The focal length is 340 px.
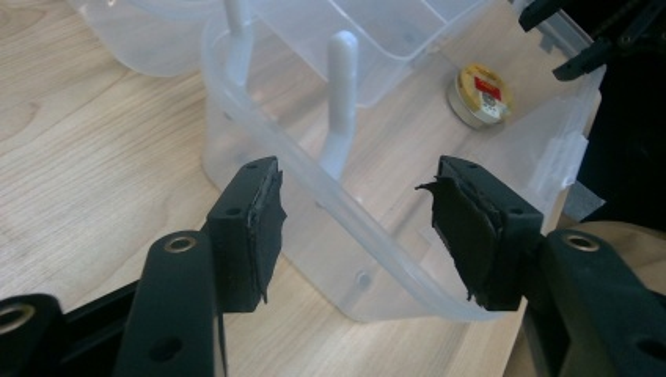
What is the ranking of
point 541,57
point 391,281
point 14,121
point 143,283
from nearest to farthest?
1. point 143,283
2. point 391,281
3. point 14,121
4. point 541,57

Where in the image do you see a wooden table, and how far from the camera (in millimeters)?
[95,157], 208 millimeters

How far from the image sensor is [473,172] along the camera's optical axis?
0.329 feet

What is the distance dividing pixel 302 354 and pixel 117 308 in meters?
0.163

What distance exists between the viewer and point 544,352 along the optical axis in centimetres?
6.8

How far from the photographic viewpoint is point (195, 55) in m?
0.265

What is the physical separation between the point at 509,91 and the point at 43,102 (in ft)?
1.337

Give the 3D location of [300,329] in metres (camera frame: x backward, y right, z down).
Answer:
(-0.213, -0.020, 0.088)

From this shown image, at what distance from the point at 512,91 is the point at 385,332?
311mm

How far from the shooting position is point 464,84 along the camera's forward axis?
0.341 meters

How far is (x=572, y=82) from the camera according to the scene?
0.320 m

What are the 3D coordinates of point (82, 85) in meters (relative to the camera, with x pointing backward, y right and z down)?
(-0.223, -0.165, -0.068)

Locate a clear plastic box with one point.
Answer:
[330,195]

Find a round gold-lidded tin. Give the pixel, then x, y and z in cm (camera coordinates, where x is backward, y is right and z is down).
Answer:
(479, 96), at (-34.2, 14.8, -9.3)

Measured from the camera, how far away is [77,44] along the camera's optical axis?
0.763 feet

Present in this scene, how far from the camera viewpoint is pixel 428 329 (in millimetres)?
247

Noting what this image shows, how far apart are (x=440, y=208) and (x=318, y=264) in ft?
0.357

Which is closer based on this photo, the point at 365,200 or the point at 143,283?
the point at 143,283

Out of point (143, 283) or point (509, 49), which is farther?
point (509, 49)

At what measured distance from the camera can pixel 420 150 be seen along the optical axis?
0.316 metres
